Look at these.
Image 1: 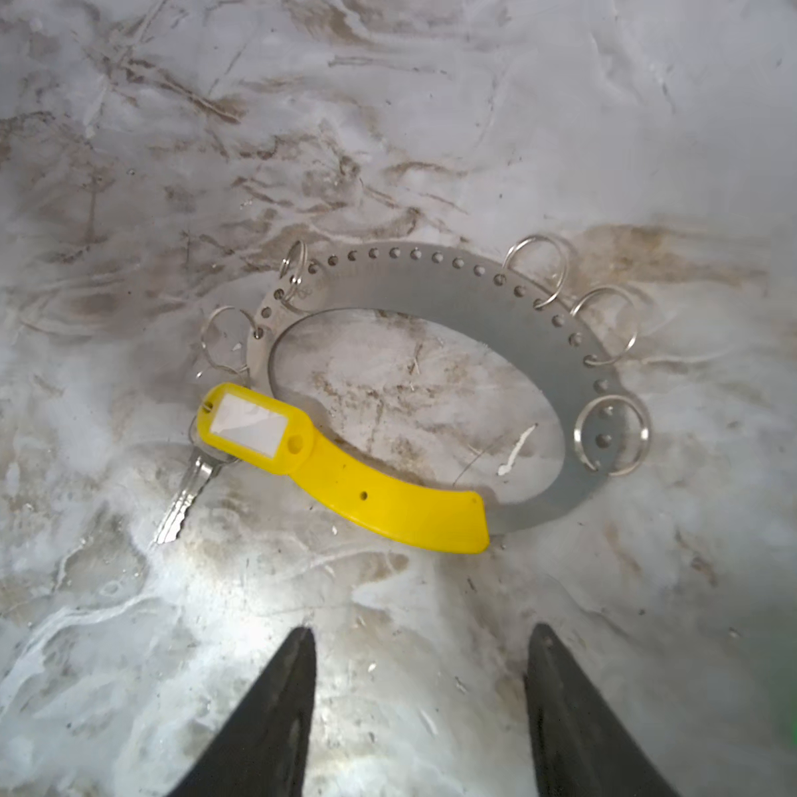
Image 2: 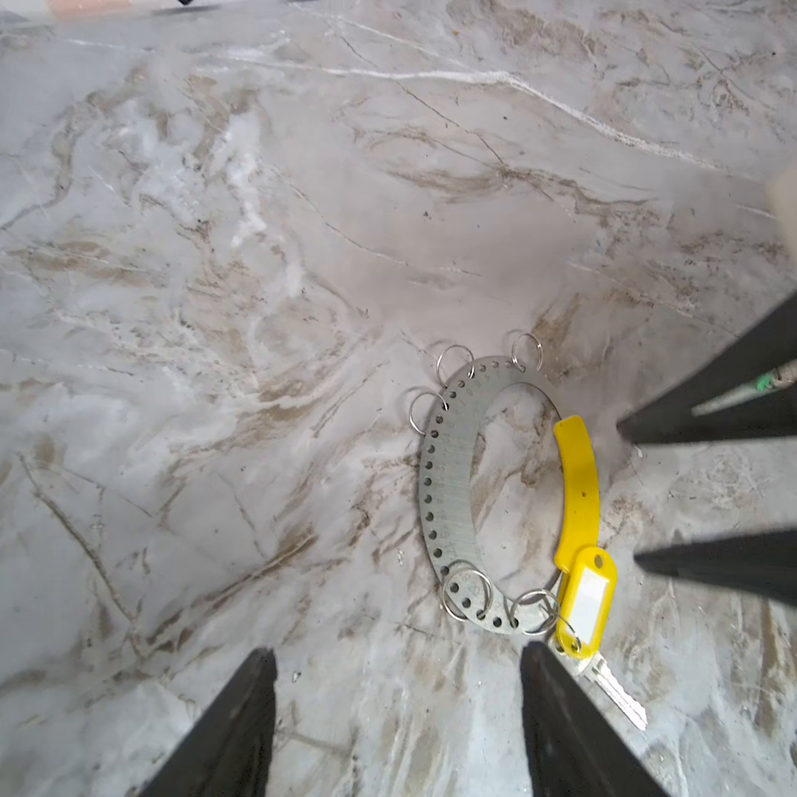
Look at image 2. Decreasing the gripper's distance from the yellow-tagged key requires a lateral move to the right.
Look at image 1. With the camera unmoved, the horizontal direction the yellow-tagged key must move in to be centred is right.
